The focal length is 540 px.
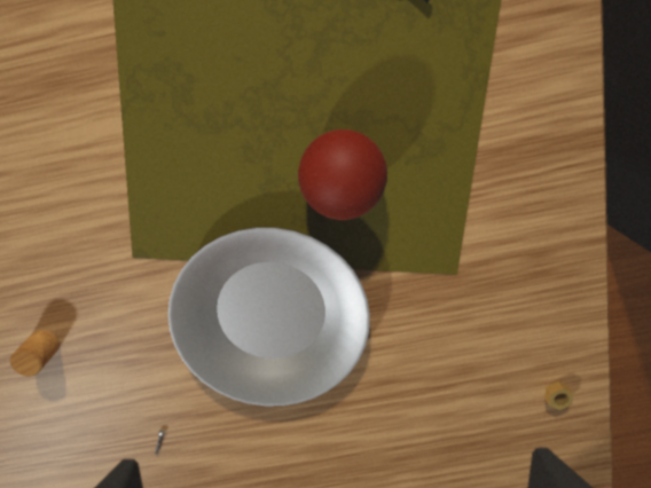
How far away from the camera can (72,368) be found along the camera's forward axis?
447 mm

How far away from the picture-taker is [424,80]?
0.368m

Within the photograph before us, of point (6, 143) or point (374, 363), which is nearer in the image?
point (6, 143)

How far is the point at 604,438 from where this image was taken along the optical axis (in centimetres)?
47.6

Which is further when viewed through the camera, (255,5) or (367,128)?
(367,128)

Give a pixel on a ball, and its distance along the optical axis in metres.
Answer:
[343, 174], 0.330 metres

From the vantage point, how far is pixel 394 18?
1.161 ft

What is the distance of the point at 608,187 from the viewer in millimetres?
1086

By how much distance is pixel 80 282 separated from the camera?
42.0 centimetres

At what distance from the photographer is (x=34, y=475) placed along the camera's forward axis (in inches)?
19.18

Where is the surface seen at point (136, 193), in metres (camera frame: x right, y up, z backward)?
(-0.138, 0.037, -0.394)

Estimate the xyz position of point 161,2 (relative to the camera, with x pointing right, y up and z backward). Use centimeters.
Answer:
(-10.6, 15.6, -35.0)

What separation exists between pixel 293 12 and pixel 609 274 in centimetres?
110.9

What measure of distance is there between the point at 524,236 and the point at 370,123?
0.146 m

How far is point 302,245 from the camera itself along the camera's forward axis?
39.1 cm

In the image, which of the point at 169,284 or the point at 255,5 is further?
the point at 169,284

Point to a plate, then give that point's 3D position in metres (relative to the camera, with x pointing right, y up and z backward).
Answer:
(268, 316), at (-0.045, -0.058, -0.426)

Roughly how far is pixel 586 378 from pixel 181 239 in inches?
13.85

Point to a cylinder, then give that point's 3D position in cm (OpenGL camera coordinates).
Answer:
(34, 353), at (-22.0, -8.3, -40.7)

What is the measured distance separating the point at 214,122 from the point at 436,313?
224mm

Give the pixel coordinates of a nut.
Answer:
(561, 400)
